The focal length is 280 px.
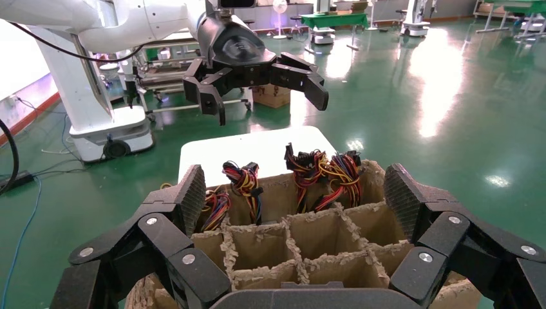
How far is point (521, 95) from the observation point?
328.4cm

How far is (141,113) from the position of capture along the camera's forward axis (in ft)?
8.21

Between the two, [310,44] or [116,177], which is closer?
[116,177]

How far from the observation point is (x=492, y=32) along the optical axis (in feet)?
19.45

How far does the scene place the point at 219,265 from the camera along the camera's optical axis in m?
0.42

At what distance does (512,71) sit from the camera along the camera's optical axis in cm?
394.4

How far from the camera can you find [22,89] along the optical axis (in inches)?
132.54

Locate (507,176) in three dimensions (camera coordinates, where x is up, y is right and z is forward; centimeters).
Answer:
(-13.9, 173.8, 208.4)

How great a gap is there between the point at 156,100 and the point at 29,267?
7.825 feet

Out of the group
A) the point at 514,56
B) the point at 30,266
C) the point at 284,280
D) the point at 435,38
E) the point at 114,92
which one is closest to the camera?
the point at 284,280

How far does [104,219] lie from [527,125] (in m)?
3.77

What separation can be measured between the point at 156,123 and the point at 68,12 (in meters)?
2.81

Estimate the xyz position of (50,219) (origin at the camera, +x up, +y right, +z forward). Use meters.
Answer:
(-0.421, -1.534, 1.897)

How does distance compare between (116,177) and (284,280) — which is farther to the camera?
(116,177)

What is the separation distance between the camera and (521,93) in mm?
3330

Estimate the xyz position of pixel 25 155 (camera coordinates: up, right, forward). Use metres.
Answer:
(0.019, -2.360, 2.625)

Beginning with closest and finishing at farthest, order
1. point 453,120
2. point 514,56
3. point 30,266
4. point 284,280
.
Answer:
point 284,280, point 30,266, point 453,120, point 514,56

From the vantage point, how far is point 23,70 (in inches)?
137.28

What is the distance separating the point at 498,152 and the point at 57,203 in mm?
3496

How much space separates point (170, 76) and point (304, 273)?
9.854 feet

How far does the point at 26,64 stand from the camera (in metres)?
3.58

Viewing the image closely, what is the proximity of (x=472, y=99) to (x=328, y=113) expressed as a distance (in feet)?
5.71

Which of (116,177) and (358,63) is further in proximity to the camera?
(358,63)
